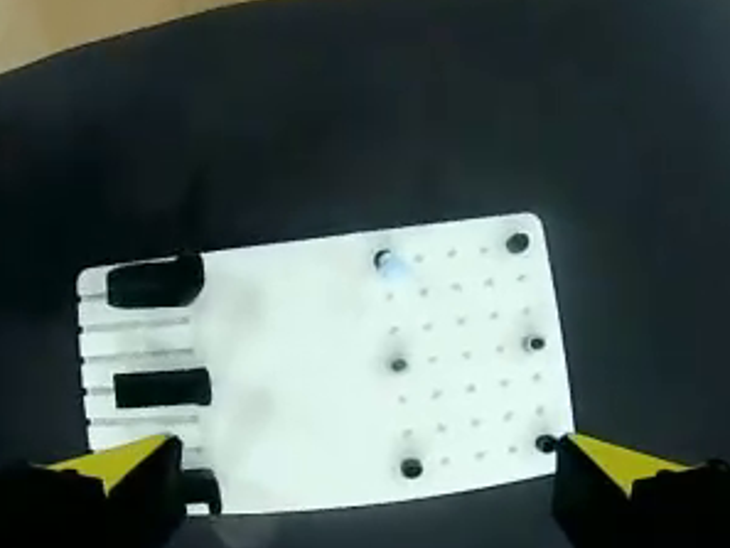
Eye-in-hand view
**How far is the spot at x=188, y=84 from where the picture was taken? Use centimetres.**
about 33.7 cm

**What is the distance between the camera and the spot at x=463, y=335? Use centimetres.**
about 29.6 cm

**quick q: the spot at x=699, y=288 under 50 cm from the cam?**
yes

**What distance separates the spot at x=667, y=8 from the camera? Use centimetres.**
about 34.3 cm

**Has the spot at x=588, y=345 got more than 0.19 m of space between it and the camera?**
yes

